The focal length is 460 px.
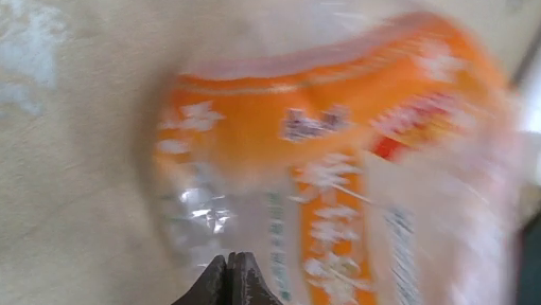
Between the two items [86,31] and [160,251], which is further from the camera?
[160,251]

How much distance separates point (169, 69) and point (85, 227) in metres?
0.06

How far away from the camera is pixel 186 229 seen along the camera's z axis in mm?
184

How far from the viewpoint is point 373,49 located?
0.14 meters

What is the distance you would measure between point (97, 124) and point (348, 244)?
0.310 ft

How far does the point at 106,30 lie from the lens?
15.2 centimetres

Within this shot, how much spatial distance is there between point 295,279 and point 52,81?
104 millimetres

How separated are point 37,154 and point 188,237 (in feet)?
0.22

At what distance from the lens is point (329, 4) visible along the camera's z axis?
8.30 inches

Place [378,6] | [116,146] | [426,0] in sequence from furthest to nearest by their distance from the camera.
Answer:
[426,0]
[378,6]
[116,146]

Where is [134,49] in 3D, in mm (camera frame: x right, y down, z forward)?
(-47, -35, 159)

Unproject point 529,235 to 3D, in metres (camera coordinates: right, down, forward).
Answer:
(0.230, 0.074, 0.406)

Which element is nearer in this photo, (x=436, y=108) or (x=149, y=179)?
(x=436, y=108)

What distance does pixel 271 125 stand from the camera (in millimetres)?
145

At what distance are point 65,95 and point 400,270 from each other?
0.406 feet

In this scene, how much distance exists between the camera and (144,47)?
0.16m

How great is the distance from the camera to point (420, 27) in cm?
14.0

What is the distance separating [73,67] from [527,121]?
28.5 cm

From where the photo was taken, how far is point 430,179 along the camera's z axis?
0.14 metres

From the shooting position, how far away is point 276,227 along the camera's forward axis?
0.514 feet

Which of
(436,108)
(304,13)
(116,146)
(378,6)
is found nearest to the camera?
(436,108)

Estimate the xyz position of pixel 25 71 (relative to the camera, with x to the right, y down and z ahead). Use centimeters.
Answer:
(-7.5, -2.5, 13.9)
